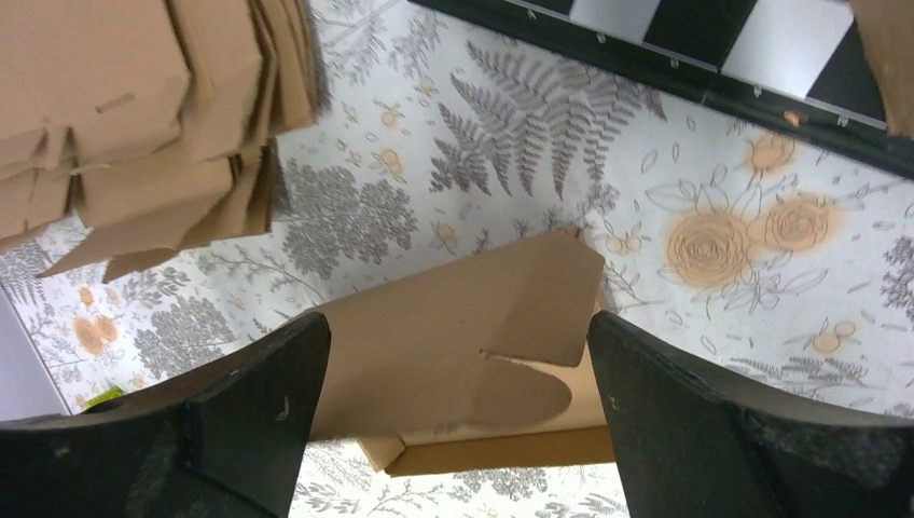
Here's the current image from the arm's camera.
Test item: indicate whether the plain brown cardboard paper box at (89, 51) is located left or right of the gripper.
Left.
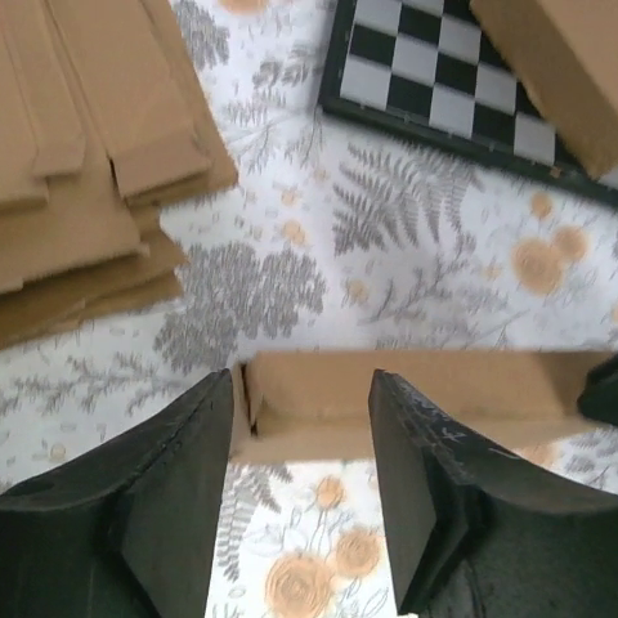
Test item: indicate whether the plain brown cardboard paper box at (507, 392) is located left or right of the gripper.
Right.
